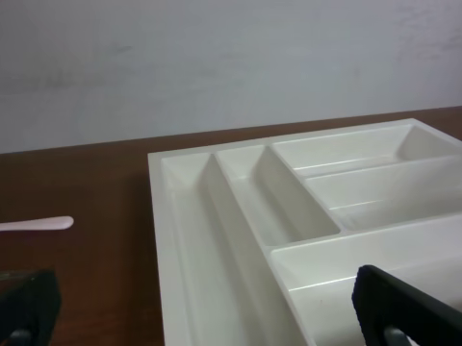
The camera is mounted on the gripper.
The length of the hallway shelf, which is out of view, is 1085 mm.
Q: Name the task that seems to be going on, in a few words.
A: Possibly sorting items into an organizer
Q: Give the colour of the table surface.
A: Dark brown
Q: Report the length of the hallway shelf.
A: The hallway shelf is 1085 mm long.
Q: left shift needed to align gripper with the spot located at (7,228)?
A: Yes.
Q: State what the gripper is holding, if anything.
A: Nothing visible
